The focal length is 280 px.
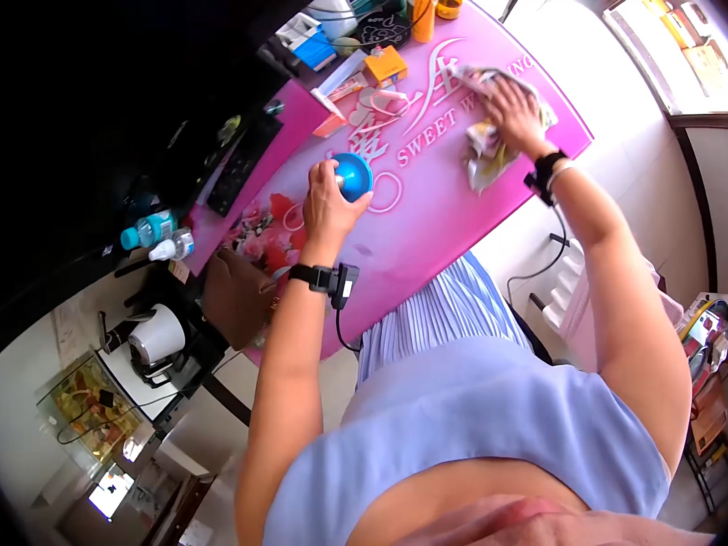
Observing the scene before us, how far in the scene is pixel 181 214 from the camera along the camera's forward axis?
0.361 meters

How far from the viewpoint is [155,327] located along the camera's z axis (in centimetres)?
57.1

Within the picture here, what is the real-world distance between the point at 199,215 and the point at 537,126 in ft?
1.905

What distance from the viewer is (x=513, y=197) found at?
44.9 cm

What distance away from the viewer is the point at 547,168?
0.331 meters

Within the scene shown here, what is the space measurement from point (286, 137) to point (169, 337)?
1.986 ft

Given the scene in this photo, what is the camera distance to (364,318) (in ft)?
1.901

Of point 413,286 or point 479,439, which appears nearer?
point 479,439

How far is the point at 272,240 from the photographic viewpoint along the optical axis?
1.852ft

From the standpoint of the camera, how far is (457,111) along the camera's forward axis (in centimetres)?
42.7

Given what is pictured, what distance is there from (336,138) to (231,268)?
343 millimetres

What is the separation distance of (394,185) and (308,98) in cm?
24.5

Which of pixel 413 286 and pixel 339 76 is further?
pixel 413 286

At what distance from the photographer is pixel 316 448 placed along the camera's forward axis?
0.190 meters

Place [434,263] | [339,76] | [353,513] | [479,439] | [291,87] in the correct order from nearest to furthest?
1. [353,513]
2. [479,439]
3. [291,87]
4. [339,76]
5. [434,263]

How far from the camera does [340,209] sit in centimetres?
39.5

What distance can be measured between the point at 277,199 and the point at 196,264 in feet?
0.713

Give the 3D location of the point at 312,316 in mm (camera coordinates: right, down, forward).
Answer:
(-71, 60, 377)

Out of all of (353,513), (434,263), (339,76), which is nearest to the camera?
(353,513)

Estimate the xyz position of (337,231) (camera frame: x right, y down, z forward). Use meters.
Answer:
(-0.038, -0.059, 0.396)

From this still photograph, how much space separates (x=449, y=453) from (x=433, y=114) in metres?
0.503

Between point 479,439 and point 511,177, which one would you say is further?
point 511,177

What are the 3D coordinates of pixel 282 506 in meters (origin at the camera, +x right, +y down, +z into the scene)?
(-0.064, 0.175, 0.148)
